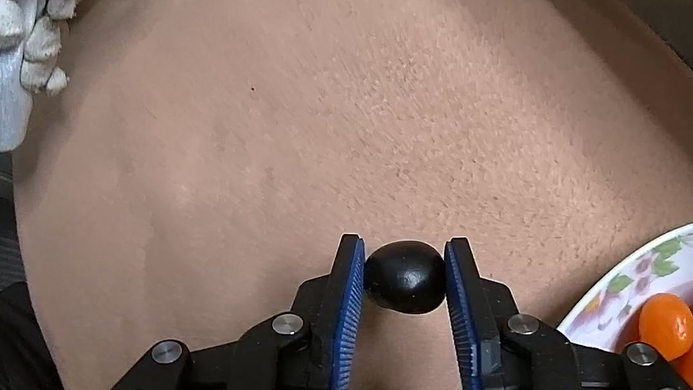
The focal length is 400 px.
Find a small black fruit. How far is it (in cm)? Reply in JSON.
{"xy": [405, 286], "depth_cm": 11.2}
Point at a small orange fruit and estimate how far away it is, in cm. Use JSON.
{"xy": [666, 325], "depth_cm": 11.4}
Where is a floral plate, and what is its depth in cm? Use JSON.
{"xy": [662, 257], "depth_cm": 12.7}
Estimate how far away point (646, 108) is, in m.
0.17
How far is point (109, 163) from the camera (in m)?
0.22
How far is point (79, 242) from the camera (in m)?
0.20
